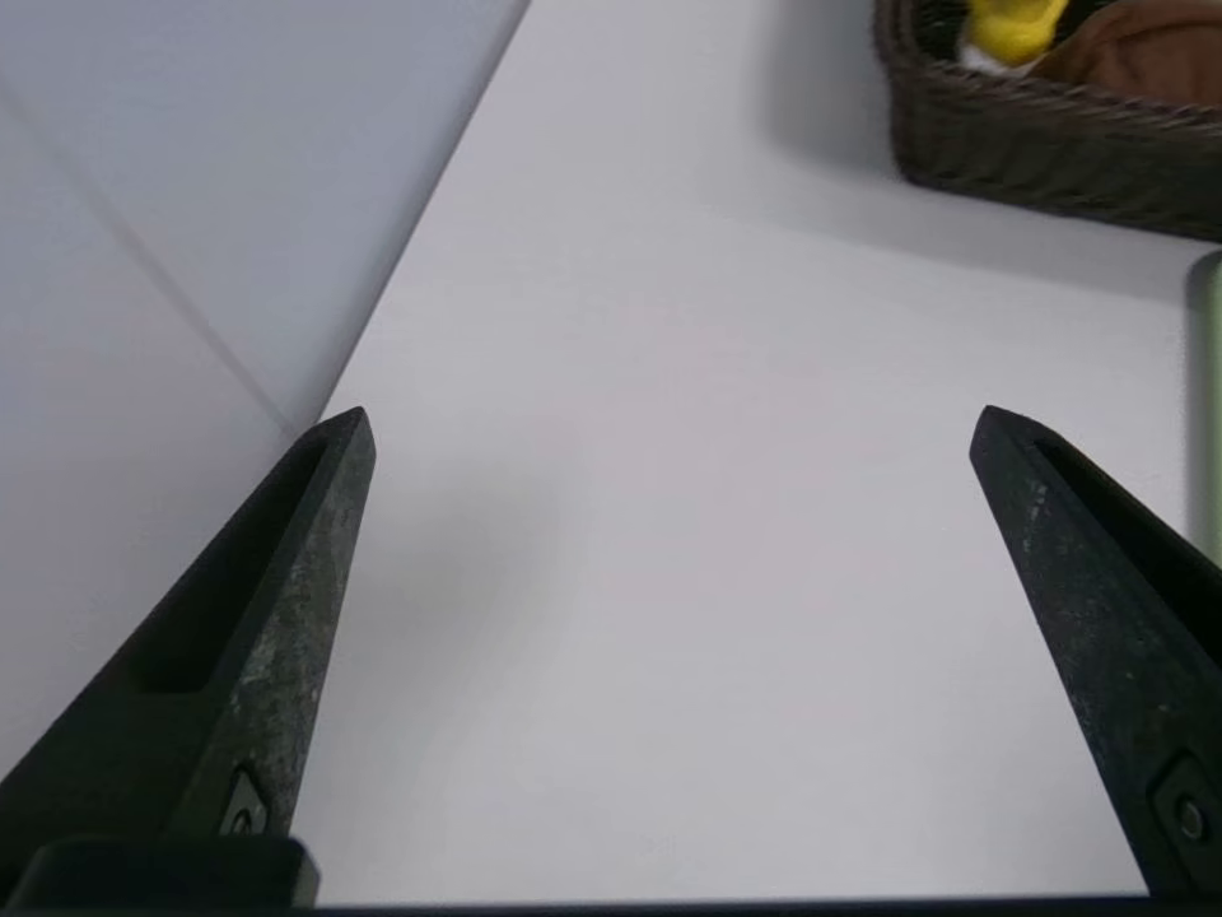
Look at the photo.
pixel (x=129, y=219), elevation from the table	135 millimetres.
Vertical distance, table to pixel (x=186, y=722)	291 millimetres.
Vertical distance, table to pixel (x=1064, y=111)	96 millimetres.
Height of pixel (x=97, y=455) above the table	100 millimetres.
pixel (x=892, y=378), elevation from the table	0 millimetres.
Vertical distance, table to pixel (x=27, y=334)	141 millimetres.
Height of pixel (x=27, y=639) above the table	86 millimetres.
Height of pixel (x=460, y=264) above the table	0 millimetres.
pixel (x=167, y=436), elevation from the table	75 millimetres.
